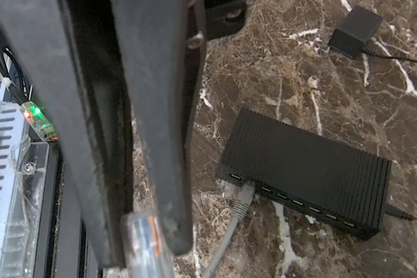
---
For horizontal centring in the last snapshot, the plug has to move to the left.
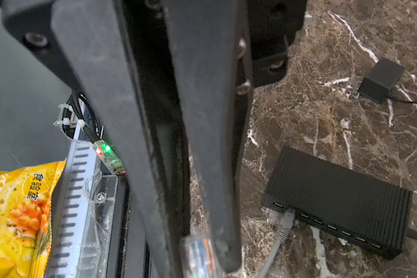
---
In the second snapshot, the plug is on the right.
